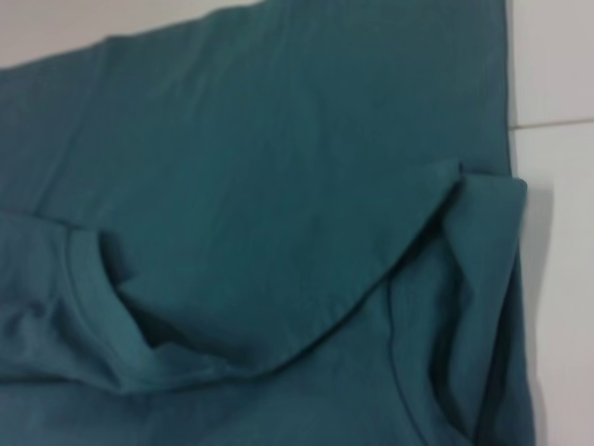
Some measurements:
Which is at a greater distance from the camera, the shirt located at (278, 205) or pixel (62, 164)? pixel (62, 164)
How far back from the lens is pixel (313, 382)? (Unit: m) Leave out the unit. 0.282
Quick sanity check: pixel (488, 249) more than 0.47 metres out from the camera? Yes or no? no
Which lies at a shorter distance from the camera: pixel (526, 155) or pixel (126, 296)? pixel (526, 155)
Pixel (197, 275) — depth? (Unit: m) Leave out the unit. 0.351
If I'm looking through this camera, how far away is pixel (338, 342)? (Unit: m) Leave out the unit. 0.292
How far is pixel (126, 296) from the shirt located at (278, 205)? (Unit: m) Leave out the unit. 0.114
